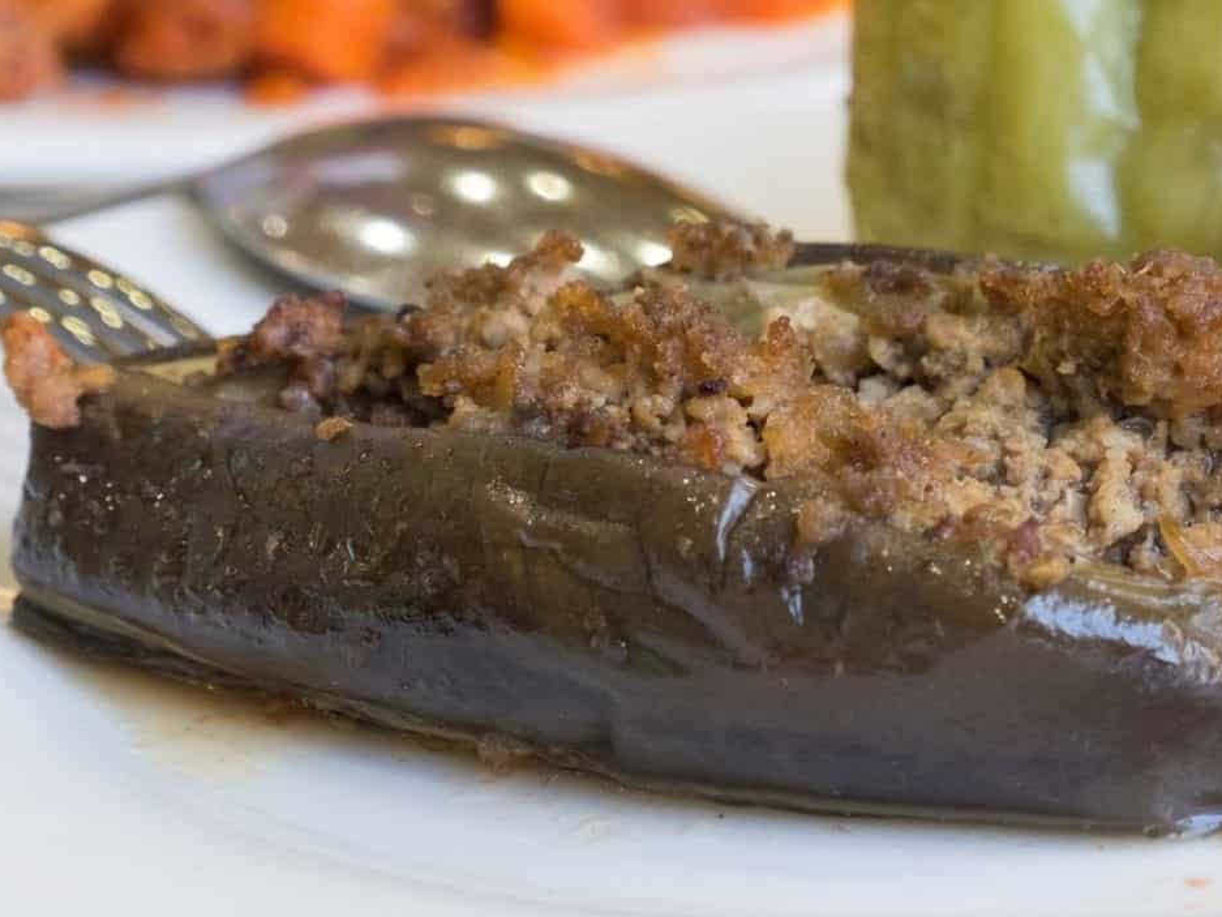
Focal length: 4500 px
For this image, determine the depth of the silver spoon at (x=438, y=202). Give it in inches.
20
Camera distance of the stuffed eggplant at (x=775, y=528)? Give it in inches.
15
